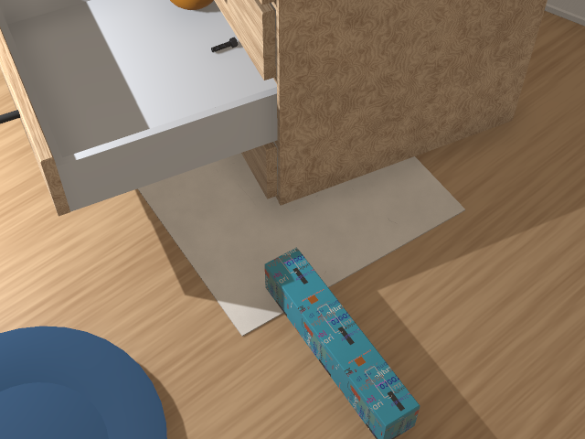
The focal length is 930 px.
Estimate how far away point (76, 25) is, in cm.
103.2
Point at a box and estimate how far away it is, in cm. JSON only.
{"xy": [341, 347], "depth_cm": 85.6}
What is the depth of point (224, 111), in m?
0.870
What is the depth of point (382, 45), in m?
0.881
